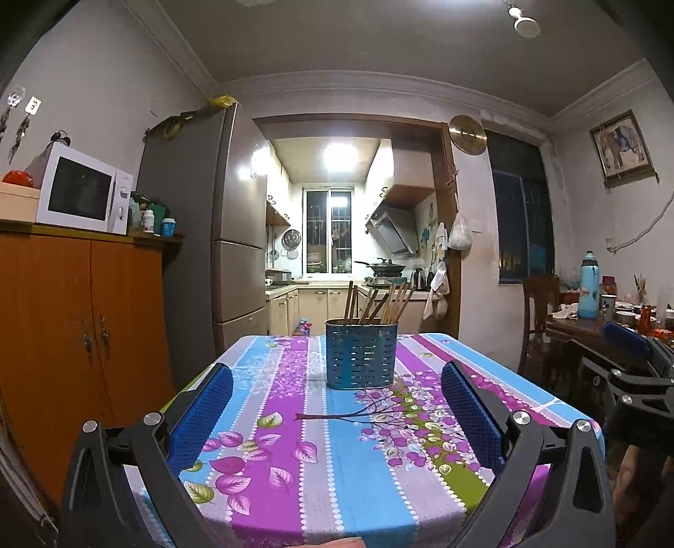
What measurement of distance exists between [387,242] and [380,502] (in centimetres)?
302.7

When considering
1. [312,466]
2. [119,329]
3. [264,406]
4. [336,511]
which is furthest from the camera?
[119,329]

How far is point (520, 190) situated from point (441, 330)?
144.2 cm

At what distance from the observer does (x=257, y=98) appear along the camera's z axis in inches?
62.39

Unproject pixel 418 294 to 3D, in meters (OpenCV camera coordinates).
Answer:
(0.653, 0.054, 1.978)

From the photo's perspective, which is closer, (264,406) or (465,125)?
(264,406)

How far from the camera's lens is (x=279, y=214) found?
9.674 feet

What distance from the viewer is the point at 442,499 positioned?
0.20 metres

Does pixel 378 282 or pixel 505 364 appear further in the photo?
pixel 378 282

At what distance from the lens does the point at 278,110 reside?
1.60 metres

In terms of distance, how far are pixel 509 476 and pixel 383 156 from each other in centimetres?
259.6

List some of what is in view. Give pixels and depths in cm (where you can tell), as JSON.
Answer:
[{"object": "orange cabinet", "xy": [80, 337]}, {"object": "microwave", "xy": [82, 194]}, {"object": "blue perforated utensil holder", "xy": [361, 356], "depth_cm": 51.2}, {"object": "table", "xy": [270, 443], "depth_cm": 32.6}, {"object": "tall fridge", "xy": [211, 236], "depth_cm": 99.8}]

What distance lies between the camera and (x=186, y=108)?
1.30 m

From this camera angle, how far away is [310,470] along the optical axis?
0.27m

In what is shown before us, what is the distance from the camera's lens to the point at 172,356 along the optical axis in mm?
1027

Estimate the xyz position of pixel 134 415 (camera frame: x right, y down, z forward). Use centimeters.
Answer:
(-74.4, 47.2, 65.4)

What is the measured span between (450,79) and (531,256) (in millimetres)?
1654

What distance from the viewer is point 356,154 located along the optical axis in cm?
275.7
